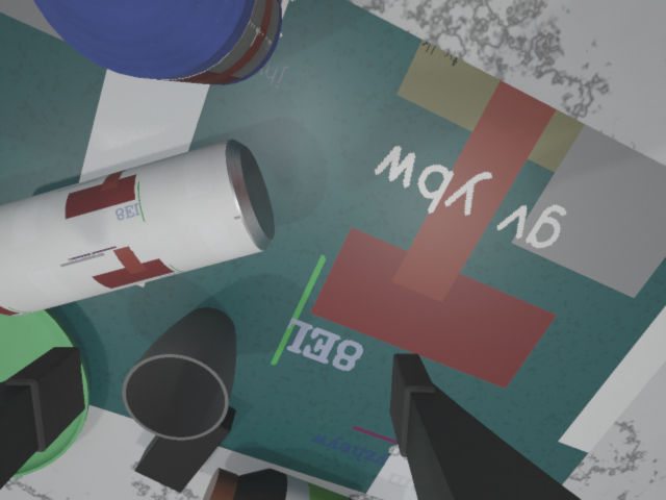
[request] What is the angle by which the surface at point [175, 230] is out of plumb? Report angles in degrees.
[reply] 88 deg.
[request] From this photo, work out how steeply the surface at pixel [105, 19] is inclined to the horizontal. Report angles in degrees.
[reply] 54 deg.
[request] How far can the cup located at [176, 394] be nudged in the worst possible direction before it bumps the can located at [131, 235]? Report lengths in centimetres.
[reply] 2.7 cm.
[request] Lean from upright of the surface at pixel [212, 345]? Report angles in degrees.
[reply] 5 deg.
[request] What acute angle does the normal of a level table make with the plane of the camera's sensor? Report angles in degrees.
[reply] 70 deg.
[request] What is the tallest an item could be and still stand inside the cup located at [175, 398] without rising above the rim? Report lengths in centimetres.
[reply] 5.8 cm.
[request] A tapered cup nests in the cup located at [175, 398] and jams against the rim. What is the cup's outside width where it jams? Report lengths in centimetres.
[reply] 4.5 cm.
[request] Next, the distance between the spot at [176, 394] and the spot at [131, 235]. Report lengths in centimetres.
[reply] 9.7 cm.
